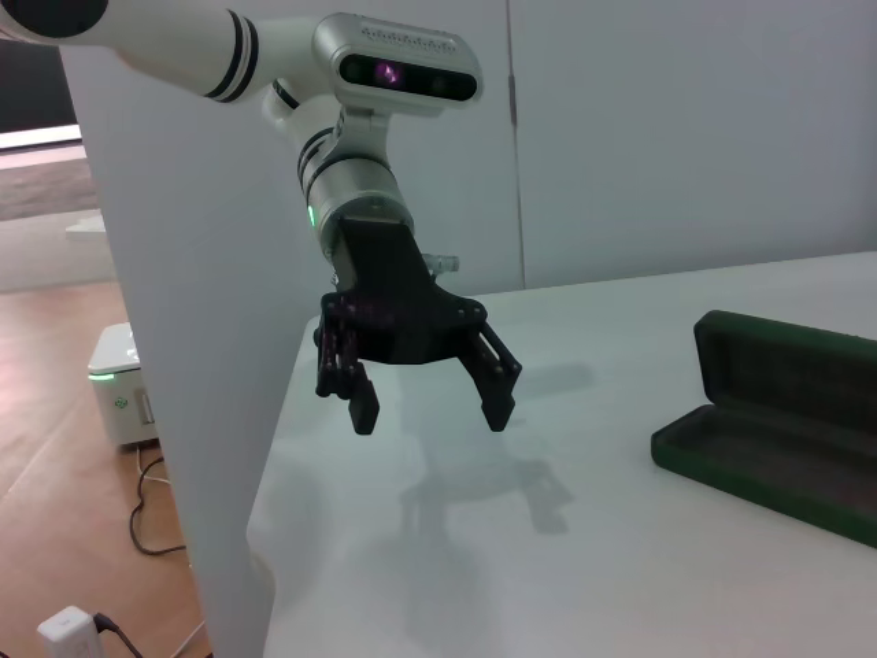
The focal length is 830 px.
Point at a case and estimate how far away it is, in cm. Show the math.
Position in the image: (788, 413)
Endpoints: (759, 504), (824, 330)
Size in pixels = sqrt((824 - 759)**2 + (504 - 330)**2) = 186 px
Physical size ~ 10.9 cm
Distance from the camera = focal length * physical size / size in pixels = 830 * 10.9 / 186 = 48.6 cm
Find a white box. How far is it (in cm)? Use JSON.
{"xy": [125, 398], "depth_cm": 211.0}
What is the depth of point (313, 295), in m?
0.81
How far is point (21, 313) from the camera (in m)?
3.14
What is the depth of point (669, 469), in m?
0.50
